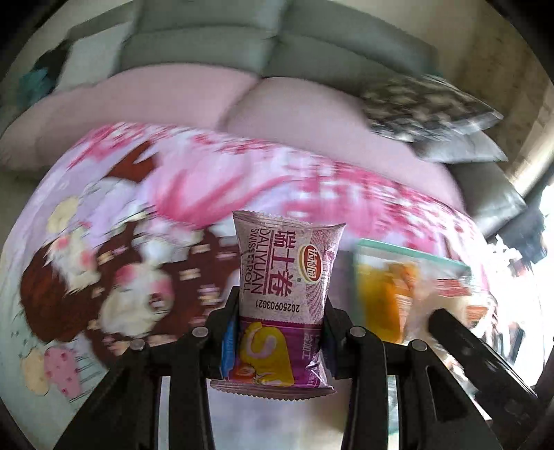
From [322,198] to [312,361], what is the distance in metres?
0.253

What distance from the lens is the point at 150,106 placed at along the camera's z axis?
1.284ft

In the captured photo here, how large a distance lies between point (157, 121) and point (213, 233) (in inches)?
13.57

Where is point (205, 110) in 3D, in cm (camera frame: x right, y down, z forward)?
(-17.2, -31.0, 42.7)

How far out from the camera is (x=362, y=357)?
0.206 ft

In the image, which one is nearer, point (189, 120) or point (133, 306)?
point (133, 306)

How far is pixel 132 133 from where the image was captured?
297 mm

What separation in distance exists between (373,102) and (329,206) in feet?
1.564

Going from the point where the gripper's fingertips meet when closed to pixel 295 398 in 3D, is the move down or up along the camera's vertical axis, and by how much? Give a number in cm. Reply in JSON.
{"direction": "down", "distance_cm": 4.8}

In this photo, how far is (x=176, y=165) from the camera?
0.893ft

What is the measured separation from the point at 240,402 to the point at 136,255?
184mm

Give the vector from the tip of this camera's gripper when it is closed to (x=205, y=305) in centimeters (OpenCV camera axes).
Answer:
(-6.8, 3.1, 6.1)

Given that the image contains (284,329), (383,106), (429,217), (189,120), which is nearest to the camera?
(284,329)

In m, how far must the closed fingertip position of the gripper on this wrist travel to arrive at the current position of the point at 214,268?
0.105

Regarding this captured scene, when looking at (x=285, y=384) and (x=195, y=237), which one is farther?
(x=195, y=237)

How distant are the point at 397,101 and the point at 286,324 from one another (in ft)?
2.123

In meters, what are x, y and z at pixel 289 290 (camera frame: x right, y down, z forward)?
(0.006, 0.024, 0.096)

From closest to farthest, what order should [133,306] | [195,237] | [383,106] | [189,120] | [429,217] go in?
[133,306], [195,237], [429,217], [189,120], [383,106]

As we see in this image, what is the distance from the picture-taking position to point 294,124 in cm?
41.7

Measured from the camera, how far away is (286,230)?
107 mm

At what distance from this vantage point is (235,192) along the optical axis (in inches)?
10.79

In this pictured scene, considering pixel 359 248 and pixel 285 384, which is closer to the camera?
pixel 285 384

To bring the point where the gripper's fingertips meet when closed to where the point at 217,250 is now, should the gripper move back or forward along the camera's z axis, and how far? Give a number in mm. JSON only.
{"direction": "forward", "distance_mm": 95}

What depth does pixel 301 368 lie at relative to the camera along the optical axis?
0.083m

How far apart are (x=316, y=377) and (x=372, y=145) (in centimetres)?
50.0

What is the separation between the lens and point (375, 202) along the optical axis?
332 mm

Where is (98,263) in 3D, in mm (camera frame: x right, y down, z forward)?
(-200, 28, 177)
